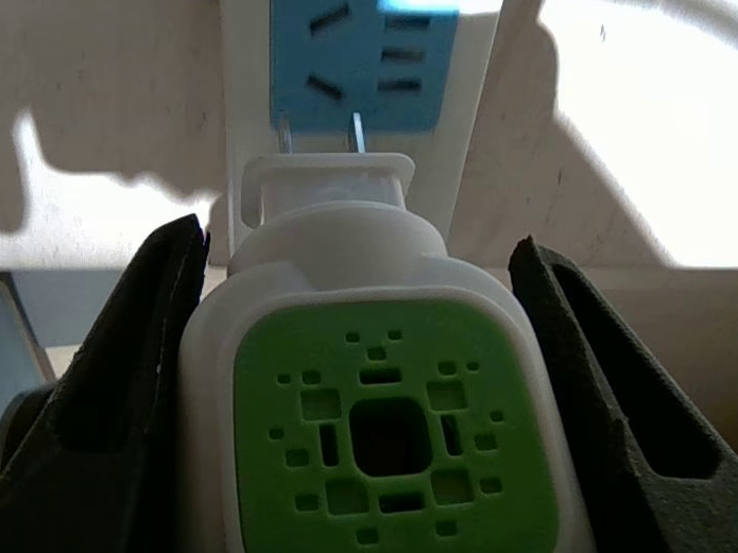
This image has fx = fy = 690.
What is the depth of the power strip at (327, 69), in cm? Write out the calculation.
Actual size ≈ 5.1 cm
Edge pixels: (224, 74), (487, 63)
Apparent size = sqrt((487 - 224)^2 + (74 - 63)^2) = 263 px
Depth = focal length * actual size / apparent size = 690 * 5.1 / 263 = 13.4 cm
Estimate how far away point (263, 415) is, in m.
0.076
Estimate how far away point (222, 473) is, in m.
0.076
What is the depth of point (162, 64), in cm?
15.1
